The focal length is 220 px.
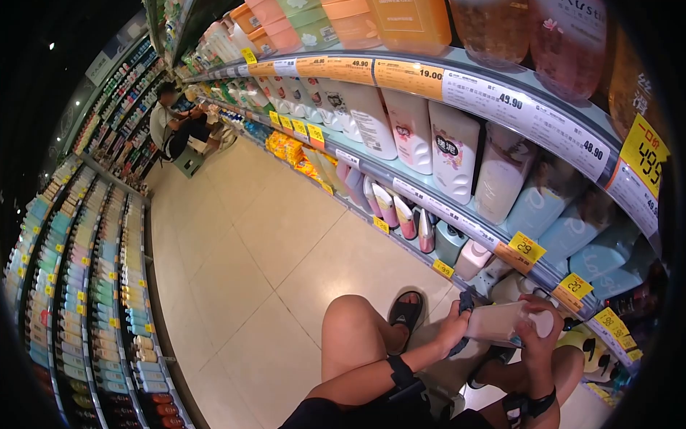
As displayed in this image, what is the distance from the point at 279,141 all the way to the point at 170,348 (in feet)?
5.640

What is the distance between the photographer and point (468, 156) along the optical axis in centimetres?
29.0

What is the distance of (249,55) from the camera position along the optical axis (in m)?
0.422

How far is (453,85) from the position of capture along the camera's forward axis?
0.172 metres

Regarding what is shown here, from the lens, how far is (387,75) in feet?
0.730

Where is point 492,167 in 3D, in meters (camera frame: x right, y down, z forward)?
(0.212, -0.065, 0.261)

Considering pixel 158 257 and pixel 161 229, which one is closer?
pixel 158 257

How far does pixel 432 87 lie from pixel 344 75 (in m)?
0.137

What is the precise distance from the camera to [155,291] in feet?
4.582

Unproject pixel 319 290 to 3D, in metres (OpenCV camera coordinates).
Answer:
(-0.105, 0.343, 0.970)

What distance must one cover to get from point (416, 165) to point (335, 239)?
0.657m

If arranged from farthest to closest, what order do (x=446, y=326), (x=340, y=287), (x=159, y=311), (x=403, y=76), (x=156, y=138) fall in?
(x=156, y=138), (x=159, y=311), (x=340, y=287), (x=446, y=326), (x=403, y=76)

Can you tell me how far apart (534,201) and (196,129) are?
8.019 feet

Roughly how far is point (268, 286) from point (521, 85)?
1.175m

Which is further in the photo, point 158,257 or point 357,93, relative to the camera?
point 158,257

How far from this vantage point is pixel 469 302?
39.5cm

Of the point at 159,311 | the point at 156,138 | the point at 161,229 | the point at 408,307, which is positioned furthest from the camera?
the point at 161,229

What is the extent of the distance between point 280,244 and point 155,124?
178.4 centimetres

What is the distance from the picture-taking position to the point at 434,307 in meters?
0.765

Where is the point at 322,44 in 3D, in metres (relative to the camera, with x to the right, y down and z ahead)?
(-0.029, -0.264, 0.274)

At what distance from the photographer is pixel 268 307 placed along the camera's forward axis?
39.91 inches

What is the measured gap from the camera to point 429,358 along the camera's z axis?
0.315m

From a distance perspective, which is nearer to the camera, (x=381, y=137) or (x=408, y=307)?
(x=381, y=137)
